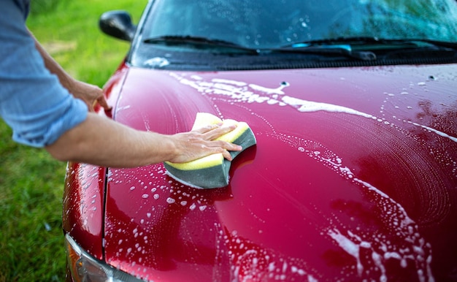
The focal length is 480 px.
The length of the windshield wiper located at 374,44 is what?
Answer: About 0.51 m.
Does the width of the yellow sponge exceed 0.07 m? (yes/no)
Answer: yes
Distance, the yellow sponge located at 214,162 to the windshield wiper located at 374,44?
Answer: Roughly 0.69 m.
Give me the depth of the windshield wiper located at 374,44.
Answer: Its depth is about 1.40 m.
